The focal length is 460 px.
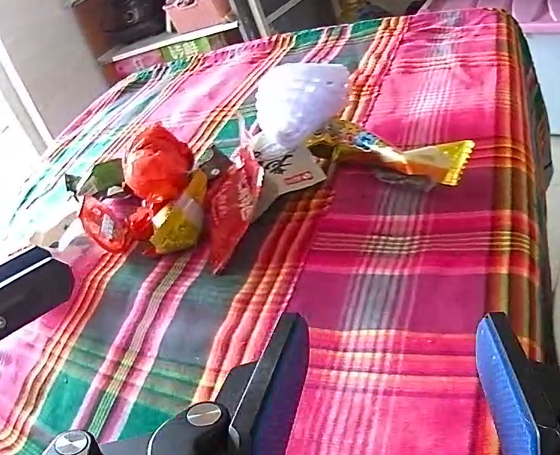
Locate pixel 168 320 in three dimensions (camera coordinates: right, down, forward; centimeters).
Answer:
(-6.5, 5.2, 25.3)

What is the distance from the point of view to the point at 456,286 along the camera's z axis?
196 mm

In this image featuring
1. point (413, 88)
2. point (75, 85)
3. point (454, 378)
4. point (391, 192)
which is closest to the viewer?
point (454, 378)

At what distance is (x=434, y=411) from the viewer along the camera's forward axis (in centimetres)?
15.7

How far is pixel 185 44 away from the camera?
1324 mm

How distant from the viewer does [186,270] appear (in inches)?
11.09

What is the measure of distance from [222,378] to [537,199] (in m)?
0.20

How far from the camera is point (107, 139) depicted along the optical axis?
0.53m

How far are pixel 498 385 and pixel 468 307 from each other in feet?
0.33

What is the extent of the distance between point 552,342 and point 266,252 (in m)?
0.16

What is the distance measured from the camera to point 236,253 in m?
0.28

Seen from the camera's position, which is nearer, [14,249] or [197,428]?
[197,428]

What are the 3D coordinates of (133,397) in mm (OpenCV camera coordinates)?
(-80, 87, 222)

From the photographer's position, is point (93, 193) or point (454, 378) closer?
point (454, 378)

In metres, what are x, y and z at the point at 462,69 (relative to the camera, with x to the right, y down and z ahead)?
(0.144, -0.130, 0.337)

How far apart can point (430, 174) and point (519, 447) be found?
16.7 centimetres

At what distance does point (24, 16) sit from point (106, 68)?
0.39m

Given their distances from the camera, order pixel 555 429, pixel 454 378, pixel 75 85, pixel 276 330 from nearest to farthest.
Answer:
pixel 555 429, pixel 276 330, pixel 454 378, pixel 75 85

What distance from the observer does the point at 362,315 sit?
20.5cm

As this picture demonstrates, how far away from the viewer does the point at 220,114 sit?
44.1 centimetres

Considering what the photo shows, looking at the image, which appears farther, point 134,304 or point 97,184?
point 97,184

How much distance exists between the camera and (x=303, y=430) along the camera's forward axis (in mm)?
174
